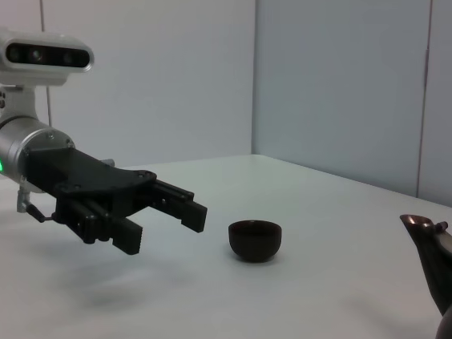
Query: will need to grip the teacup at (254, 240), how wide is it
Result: 48 mm
